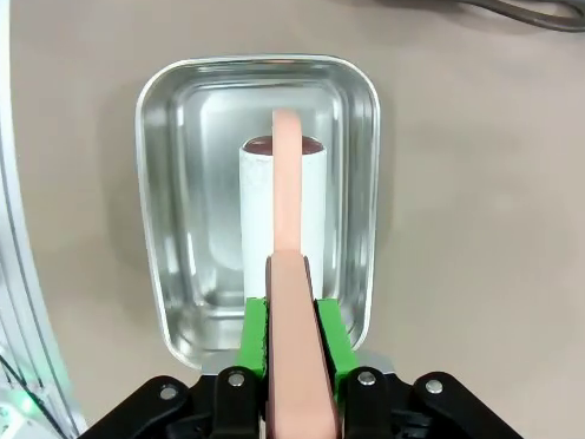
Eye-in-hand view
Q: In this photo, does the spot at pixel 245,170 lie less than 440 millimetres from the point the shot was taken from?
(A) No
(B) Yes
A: B
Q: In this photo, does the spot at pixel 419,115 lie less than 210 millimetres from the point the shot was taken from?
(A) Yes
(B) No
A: B
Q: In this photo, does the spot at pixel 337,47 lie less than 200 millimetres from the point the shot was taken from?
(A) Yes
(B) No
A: B
